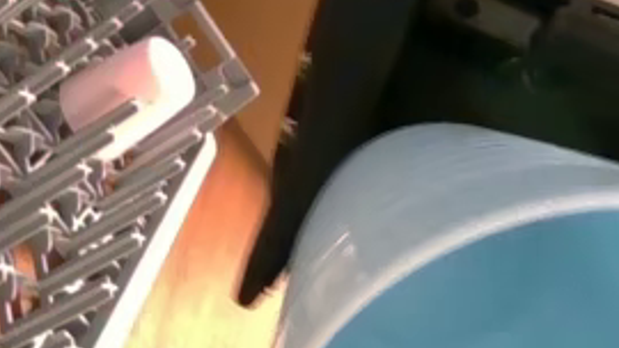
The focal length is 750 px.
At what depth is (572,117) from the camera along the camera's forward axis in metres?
0.164

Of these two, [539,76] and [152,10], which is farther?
[152,10]

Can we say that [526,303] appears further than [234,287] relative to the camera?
No

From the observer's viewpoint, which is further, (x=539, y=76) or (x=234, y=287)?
(x=234, y=287)

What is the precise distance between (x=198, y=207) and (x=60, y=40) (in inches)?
8.03

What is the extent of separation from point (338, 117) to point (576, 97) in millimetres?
53

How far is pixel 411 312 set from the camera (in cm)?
15.1

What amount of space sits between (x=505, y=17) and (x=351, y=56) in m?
0.040

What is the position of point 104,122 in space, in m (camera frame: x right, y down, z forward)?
(-0.148, -0.037, 0.528)

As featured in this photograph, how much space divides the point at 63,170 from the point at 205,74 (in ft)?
0.745

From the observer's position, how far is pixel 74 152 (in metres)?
0.485

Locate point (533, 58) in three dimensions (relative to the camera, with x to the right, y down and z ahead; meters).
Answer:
(0.048, -0.025, 0.164)

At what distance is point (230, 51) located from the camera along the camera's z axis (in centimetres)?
71.3

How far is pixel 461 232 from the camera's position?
8.1 centimetres

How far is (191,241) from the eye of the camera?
0.681 m

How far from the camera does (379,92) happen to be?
15.4cm

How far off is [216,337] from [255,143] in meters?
0.315

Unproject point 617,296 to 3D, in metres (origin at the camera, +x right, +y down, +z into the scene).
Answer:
(0.054, 0.021, 0.133)

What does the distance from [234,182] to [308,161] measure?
676mm

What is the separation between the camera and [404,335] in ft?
0.494

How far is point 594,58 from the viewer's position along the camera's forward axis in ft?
0.517
